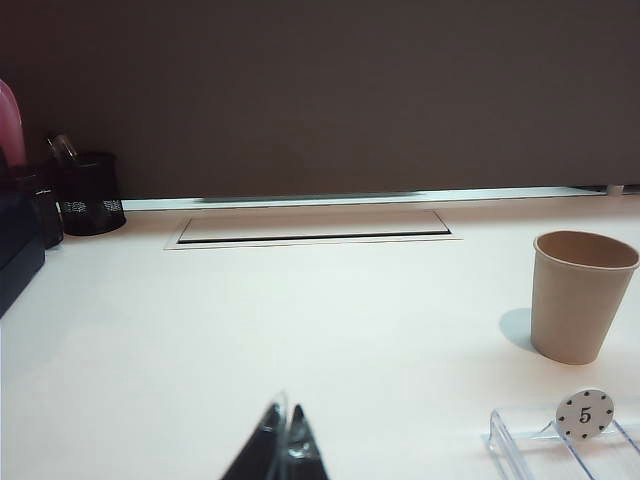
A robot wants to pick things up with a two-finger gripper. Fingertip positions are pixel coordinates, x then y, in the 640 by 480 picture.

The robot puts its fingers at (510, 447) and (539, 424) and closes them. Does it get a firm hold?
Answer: No

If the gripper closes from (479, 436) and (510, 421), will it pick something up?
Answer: Yes

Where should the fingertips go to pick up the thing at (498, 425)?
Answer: [[484, 441], [512, 424]]

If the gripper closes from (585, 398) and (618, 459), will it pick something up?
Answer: Yes

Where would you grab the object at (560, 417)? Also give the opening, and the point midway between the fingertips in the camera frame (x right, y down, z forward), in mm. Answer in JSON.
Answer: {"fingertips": [[525, 421], [634, 428]], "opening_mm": 69, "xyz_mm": [165, 121, 298]}

